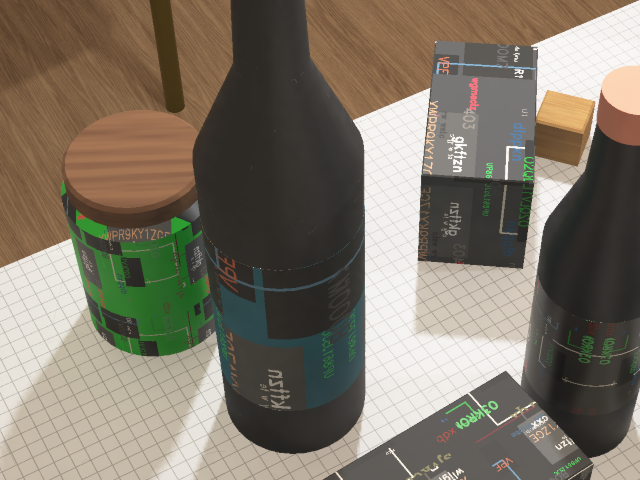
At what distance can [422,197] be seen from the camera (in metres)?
0.75

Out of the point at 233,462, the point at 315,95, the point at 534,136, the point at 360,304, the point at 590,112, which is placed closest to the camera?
the point at 315,95

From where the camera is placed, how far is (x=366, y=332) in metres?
0.76

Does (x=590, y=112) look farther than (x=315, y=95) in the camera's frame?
Yes

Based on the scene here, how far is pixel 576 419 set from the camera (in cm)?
67.8

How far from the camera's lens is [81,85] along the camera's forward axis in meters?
2.01

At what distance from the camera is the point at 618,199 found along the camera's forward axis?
1.893 feet

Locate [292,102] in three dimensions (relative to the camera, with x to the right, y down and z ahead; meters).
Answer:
(-0.011, -0.056, 0.551)

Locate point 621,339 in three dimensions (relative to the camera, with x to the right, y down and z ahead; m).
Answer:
(0.140, 0.046, 0.628)

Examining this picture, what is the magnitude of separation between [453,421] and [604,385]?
0.268ft

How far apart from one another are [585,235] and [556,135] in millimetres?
246

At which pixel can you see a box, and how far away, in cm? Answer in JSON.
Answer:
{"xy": [479, 155], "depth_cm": 74.9}

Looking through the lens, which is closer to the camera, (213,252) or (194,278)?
(213,252)

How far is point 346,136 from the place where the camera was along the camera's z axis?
22.78 inches

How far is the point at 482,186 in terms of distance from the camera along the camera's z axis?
0.74m

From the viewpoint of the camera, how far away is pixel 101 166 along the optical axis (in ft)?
2.24

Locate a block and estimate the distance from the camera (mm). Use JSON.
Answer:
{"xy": [563, 127], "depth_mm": 824}

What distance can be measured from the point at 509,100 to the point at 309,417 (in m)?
0.22

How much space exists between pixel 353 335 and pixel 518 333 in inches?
5.35
